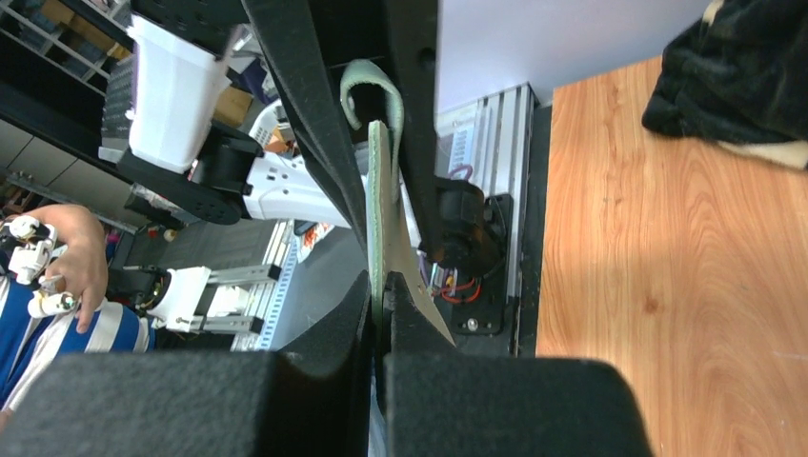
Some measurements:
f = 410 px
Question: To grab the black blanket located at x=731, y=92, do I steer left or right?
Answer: Right

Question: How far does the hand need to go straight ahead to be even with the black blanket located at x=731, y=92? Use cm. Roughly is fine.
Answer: Around 26 cm

